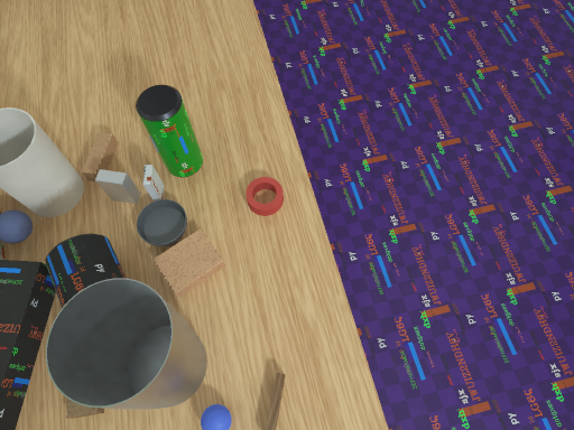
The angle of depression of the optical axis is 65 deg.
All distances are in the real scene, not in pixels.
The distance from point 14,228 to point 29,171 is 92 millimeters.
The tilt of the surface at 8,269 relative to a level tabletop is 0 deg.
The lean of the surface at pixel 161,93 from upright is 90 deg.
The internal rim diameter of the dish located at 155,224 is 62 millimeters.
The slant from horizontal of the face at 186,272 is 0 deg.
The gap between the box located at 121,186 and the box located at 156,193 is 22 millimeters.
